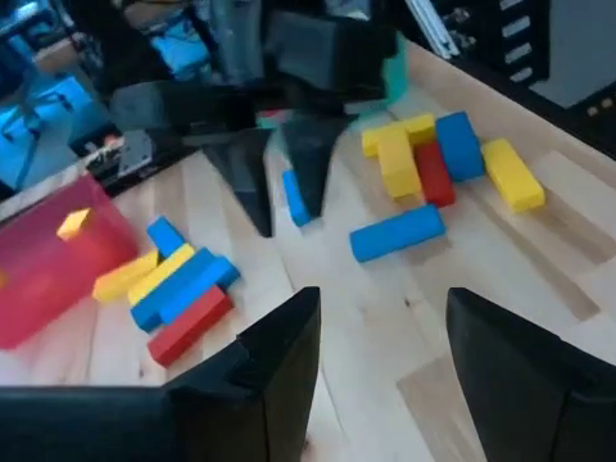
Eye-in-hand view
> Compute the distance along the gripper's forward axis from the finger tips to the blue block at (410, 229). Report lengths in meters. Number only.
0.216
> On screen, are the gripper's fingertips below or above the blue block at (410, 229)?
below
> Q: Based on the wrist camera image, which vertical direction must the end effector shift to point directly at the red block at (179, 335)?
down
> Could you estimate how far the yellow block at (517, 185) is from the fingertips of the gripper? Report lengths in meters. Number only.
0.249
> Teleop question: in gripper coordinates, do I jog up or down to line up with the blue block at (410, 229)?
down
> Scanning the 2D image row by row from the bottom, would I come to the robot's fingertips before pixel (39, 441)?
no
